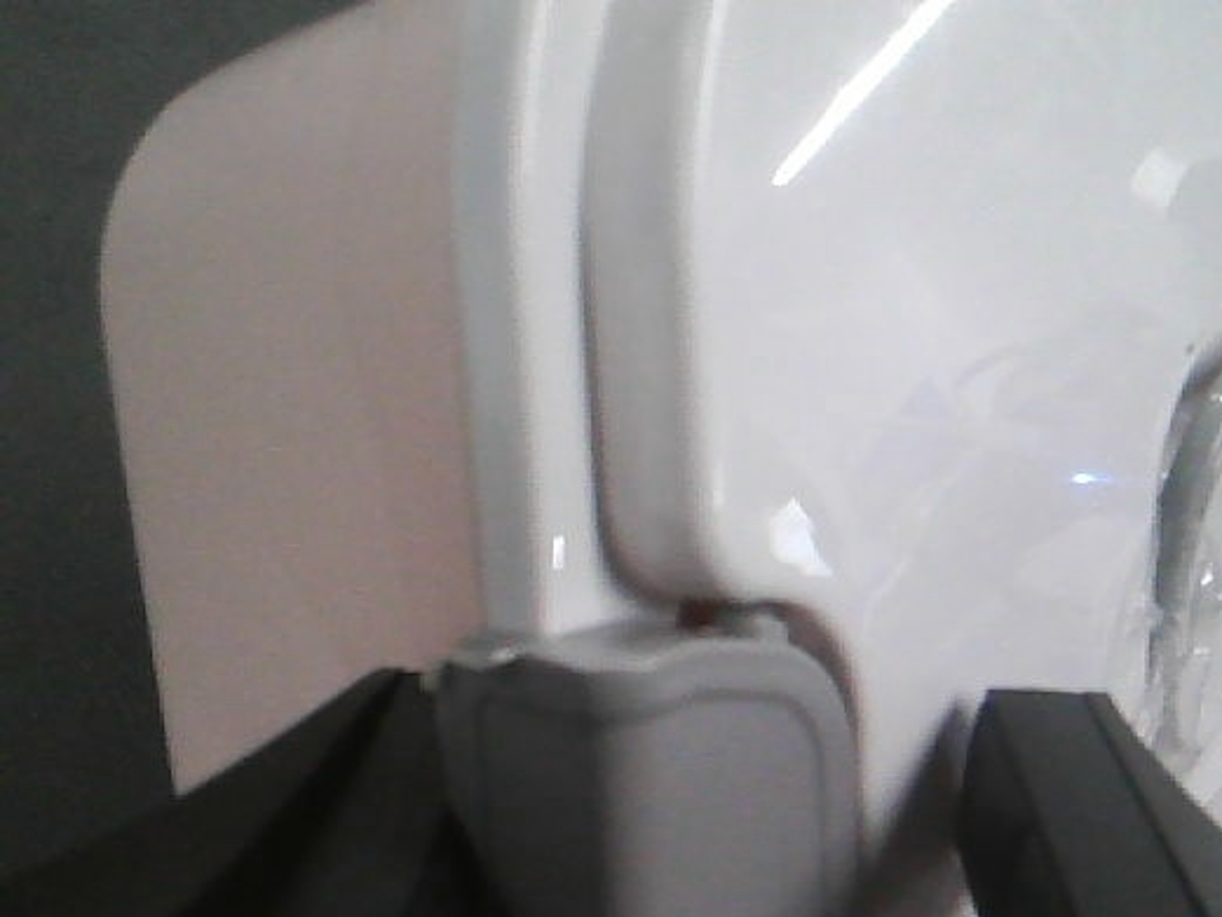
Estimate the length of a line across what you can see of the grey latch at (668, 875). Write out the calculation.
True size ~ 3.2 cm
Edge pixels: (502, 901), (861, 847)
Size in the image = sqrt((861 - 502)**2 + (901 - 847)**2) = 363 px
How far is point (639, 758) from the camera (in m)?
0.080
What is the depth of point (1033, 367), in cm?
12.6
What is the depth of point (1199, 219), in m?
0.153
